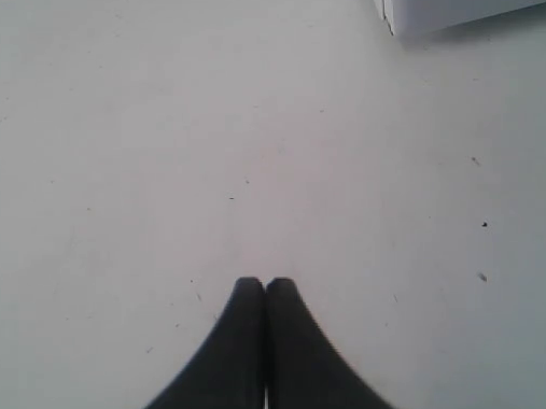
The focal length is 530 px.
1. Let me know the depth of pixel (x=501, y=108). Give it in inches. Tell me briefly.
About 14.0 in from the camera.
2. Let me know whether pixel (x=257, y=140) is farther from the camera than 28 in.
no
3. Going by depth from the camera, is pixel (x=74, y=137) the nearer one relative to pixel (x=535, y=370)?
no
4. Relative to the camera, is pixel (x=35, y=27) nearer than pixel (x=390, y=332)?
no
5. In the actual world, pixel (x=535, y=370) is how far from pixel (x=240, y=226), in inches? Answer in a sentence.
I get 6.9 in.
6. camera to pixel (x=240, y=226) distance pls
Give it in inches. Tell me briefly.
Looks like 13.1 in.
